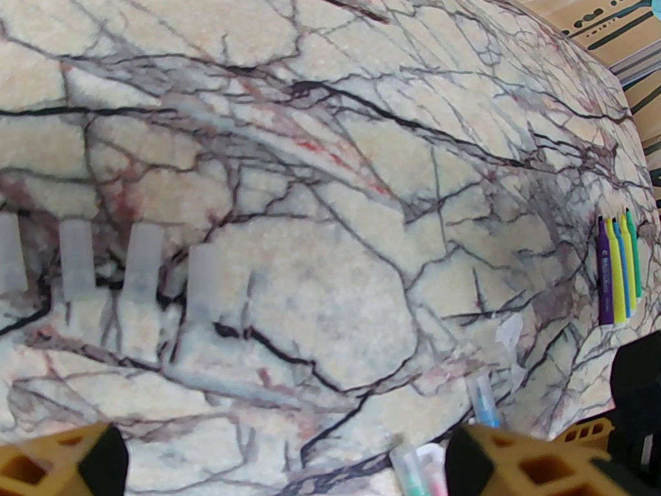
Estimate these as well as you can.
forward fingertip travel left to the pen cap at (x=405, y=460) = 71 millimeters.
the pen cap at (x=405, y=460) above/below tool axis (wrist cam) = Down: 130 millimeters.
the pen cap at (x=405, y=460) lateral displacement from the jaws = Right: 76 millimeters.
